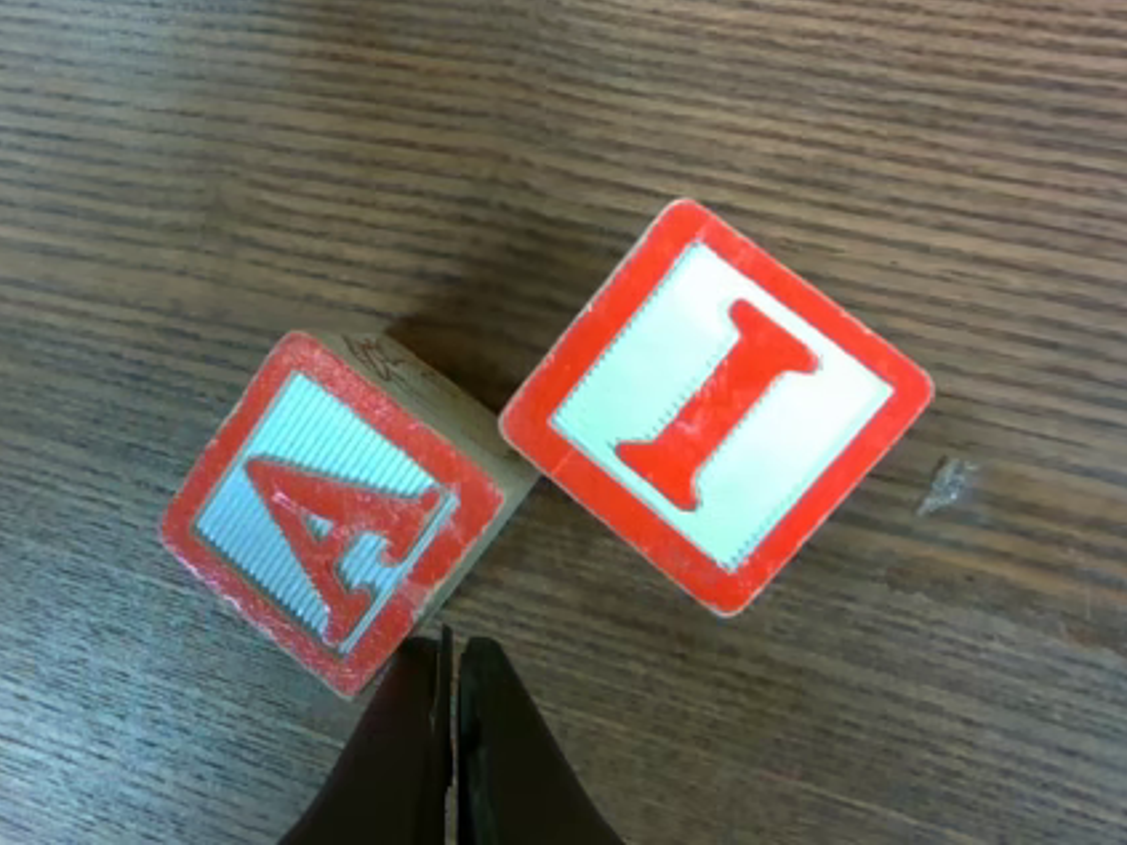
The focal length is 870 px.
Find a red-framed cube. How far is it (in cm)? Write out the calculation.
Location: (718, 401)
Endpoints: (589, 305), (835, 506)
Apparent size = √((835 − 589)² + (506 − 305)²) = 318 px
Actual size ≈ 2.9 cm
Depth = focal length × actual size ÷ apparent size = 870 × 2.9 ÷ 318 = 7.9 cm
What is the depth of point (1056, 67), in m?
0.101
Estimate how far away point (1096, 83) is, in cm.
10.0
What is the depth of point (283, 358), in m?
0.092
